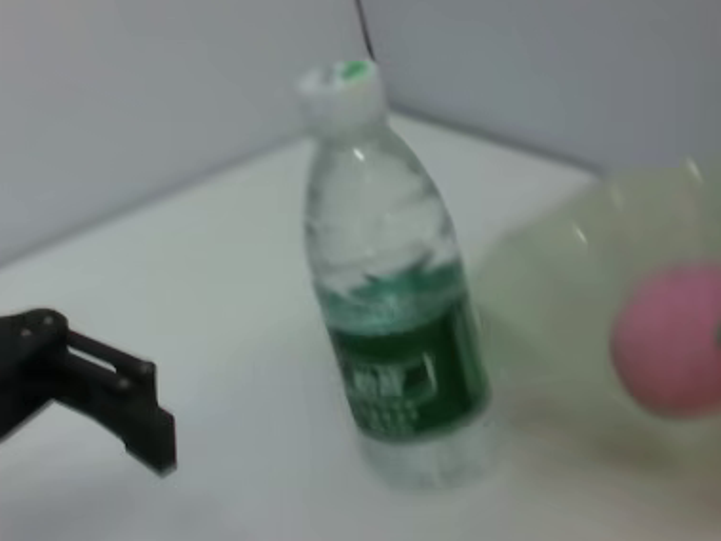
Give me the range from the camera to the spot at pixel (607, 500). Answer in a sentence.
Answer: The spot at pixel (607, 500) appears at a camera distance of 451 millimetres.
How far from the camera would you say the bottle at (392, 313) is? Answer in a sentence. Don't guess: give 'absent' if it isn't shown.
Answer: The depth of the bottle at (392, 313) is 436 millimetres.
